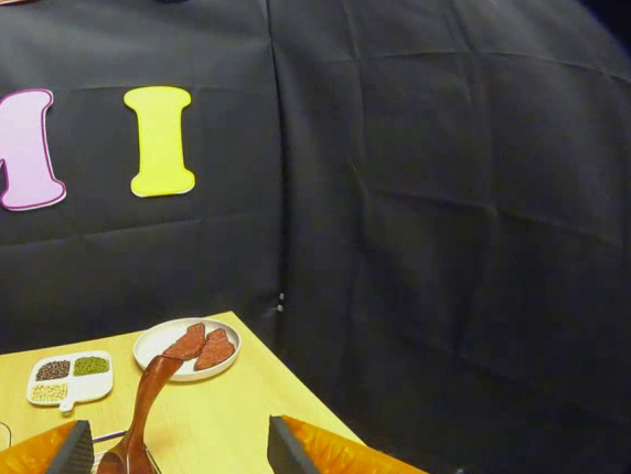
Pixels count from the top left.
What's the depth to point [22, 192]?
55.0 centimeters, roughly.
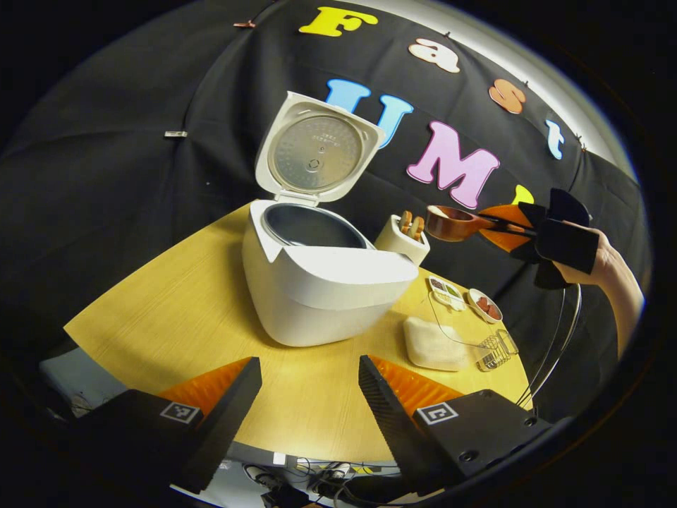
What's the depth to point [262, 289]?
30.3 centimeters, roughly.
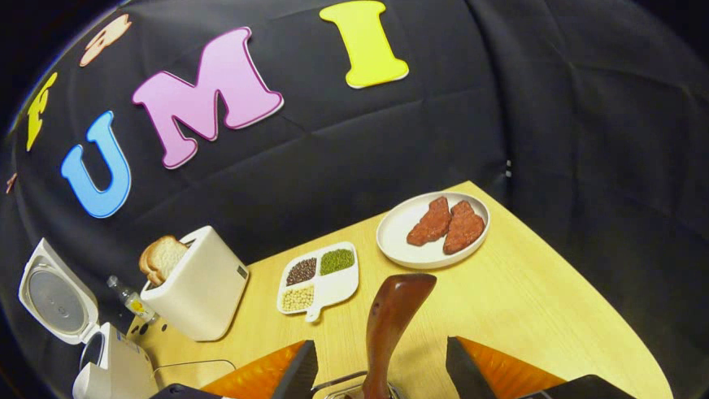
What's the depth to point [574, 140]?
45.6 centimeters, roughly.
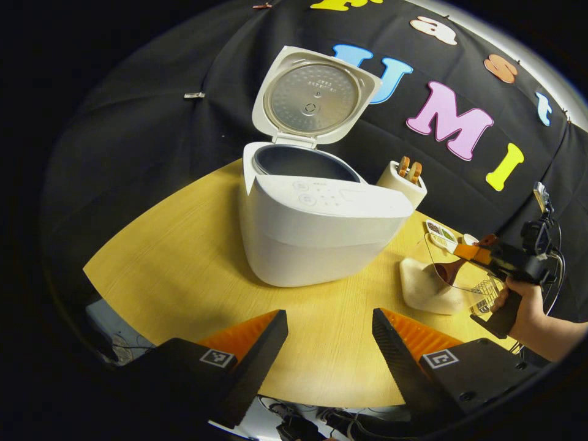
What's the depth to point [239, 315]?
25.0 centimeters, roughly.
